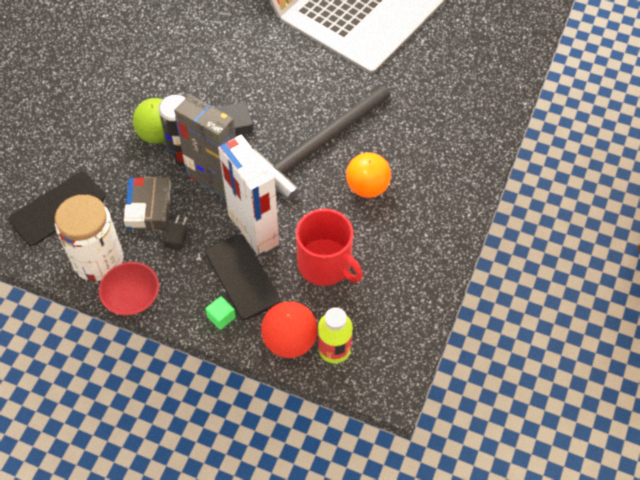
What's the spatial distance between the mug at column 324, row 241 and the hammer at column 320, row 142 (centimetres)? A rough figure will do. -> 19 cm
Depth estimate for the phone at column 44, row 207, please. (Unit: centimetres) A rough figure will do. -> 155 cm
Calculate the distance from the spot at column 544, row 158 to the bottle at column 334, row 336. (Unit: centimetres) A rough figure will do. -> 134 cm
distance from camera to the hammer at column 320, row 142 (centimetres)? A rough figure will do. -> 161 cm
Straight-line distance, the spot at column 559, row 396 to the phone at column 44, row 207 (centimetres)? A rough figure will do. -> 124 cm
What's the distance from my viewpoint to the mug at column 324, row 241 (centimetres)? A rough figure will do. -> 152 cm
What's the camera's distance to the bottle at column 334, row 336 (centimetres)? A rough figure will do. -> 135 cm
